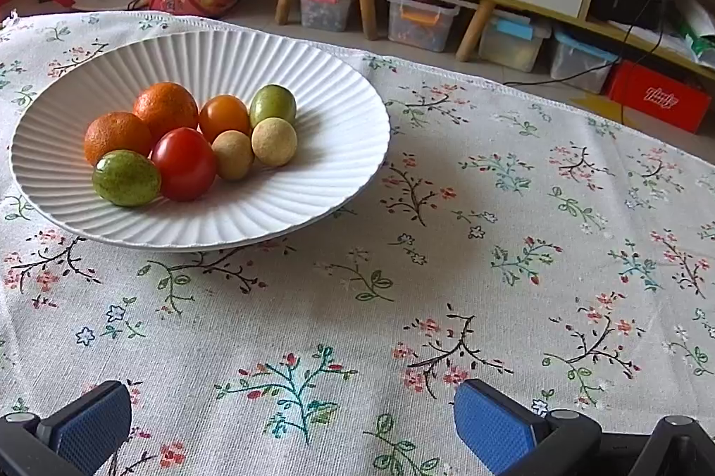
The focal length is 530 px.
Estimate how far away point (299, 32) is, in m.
1.157
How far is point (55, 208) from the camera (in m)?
0.221
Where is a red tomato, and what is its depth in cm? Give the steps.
Position in the image: (184, 163)
Opposite edges: (174, 129), (195, 199)
Size in the image = √((195 − 174)² + (199 − 129)²) = 73 px
Physical size ≈ 3.7 cm
Depth = focal length × physical size / size in the image = 530 × 3.7 / 73 = 26.9 cm
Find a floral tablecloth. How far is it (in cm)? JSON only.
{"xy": [508, 292], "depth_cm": 25.3}
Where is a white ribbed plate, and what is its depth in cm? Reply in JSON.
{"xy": [63, 178], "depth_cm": 25.0}
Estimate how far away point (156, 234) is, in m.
0.219
